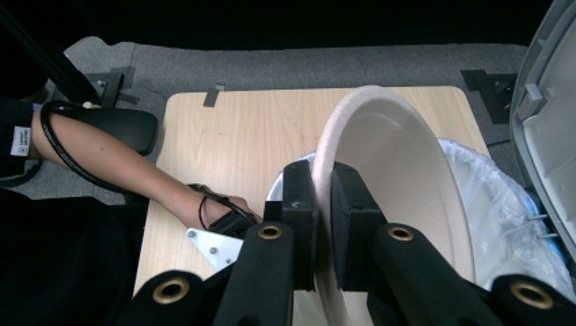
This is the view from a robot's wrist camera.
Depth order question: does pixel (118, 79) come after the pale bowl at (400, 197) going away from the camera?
Yes.
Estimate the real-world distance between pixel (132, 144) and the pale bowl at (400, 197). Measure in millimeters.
Approx. 437 millimetres.
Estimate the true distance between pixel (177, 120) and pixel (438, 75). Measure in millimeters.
Approx. 1342 millimetres.
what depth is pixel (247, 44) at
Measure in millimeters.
Approx. 1315 millimetres.
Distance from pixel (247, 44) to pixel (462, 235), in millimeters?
Approx. 1297 millimetres.
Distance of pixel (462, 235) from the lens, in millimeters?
Approx. 192 millimetres.
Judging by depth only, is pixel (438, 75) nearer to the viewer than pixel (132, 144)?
No.
